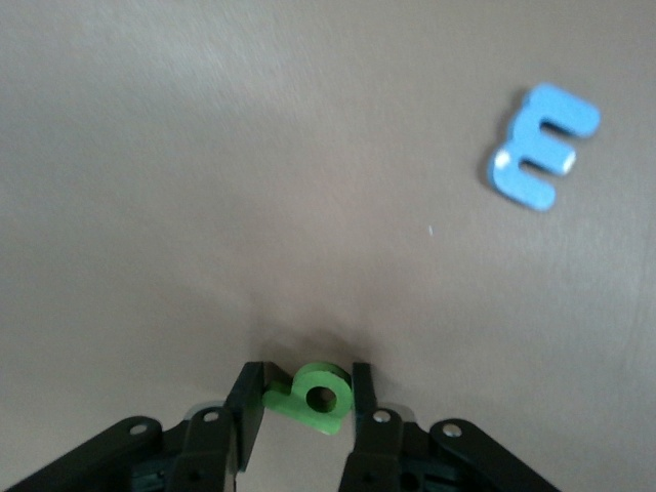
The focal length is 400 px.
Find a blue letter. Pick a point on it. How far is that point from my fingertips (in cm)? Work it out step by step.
Where the fingertips would meet: at (306, 400), depth ~ 16.4 cm
Blue letter: at (542, 146), depth ~ 13.3 cm
Forward = object depth - fingertip depth = 13.3 - 16.4 = -3.1 cm
Right of the fingertips ~ 8.2 cm
Down from the fingertips ~ -9.7 cm
Total distance = sqrt(forward**2 + right**2 + down**2) = sqrt((-3.1)**2 + 8.2**2 + (-9.7)**2) = 13.1 cm
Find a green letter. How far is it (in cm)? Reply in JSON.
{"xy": [311, 396], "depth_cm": 15.4}
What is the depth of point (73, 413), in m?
0.17
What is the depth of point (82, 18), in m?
0.14
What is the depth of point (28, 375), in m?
0.17
